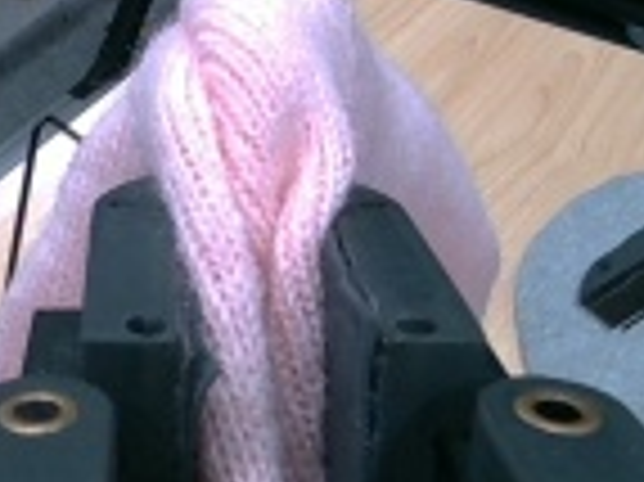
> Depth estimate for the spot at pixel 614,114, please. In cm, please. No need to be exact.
64 centimeters
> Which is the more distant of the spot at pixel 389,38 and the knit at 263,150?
the spot at pixel 389,38
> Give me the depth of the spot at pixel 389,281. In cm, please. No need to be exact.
9 centimeters
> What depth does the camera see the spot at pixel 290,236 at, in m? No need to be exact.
0.10 meters
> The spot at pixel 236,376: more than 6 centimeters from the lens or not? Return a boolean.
true
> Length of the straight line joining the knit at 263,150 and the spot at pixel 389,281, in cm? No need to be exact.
2 centimeters
